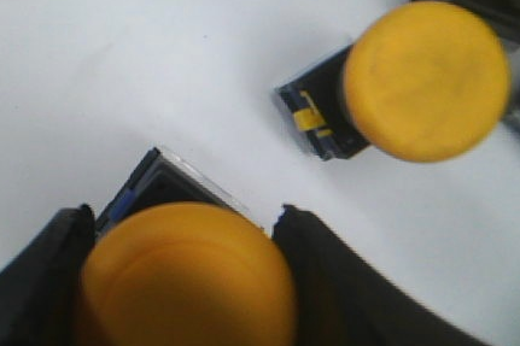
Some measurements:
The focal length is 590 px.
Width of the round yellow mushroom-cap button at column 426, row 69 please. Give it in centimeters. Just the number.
3.7
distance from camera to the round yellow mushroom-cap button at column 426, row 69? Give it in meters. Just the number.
0.137
